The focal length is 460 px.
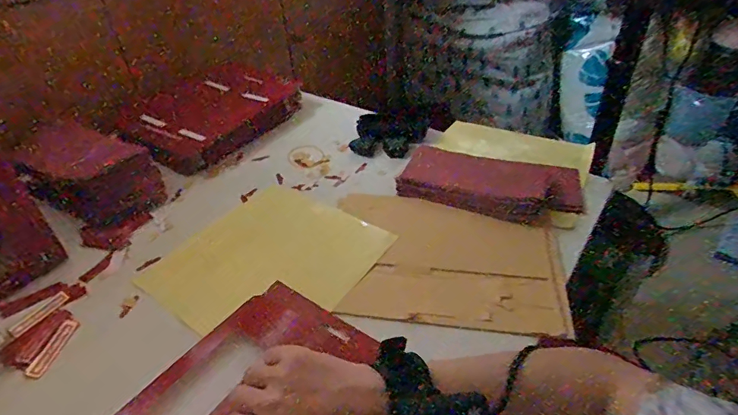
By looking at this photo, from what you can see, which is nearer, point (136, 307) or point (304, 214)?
point (136, 307)

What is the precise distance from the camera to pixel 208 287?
503mm

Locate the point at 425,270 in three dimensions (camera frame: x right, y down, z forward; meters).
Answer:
(0.062, 0.069, 0.502)

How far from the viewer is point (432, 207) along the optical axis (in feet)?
1.925

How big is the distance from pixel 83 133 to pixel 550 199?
0.607 meters

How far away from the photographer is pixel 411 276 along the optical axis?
0.498 m

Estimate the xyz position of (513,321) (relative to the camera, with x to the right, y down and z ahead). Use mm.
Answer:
(141, 111, 442)

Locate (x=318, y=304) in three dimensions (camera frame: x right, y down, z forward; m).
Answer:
(-0.053, 0.101, 0.474)

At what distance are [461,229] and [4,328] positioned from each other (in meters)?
0.490

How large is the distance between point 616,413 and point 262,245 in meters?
0.393

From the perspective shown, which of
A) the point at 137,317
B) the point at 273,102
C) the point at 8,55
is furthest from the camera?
the point at 273,102

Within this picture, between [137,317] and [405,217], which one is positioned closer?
[137,317]

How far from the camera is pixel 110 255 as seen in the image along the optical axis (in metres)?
0.542

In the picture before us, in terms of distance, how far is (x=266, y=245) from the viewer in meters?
0.550

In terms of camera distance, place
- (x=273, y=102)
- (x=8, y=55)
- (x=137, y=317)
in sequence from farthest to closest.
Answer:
1. (x=273, y=102)
2. (x=8, y=55)
3. (x=137, y=317)

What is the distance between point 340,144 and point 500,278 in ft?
1.085

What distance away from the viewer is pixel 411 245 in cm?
54.1

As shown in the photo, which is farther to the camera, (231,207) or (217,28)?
(217,28)

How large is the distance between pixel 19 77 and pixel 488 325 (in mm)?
622

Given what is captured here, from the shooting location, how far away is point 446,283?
0.485 meters

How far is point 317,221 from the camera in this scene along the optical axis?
0.577 m

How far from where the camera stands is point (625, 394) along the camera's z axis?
1.109ft

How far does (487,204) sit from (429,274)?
138 mm
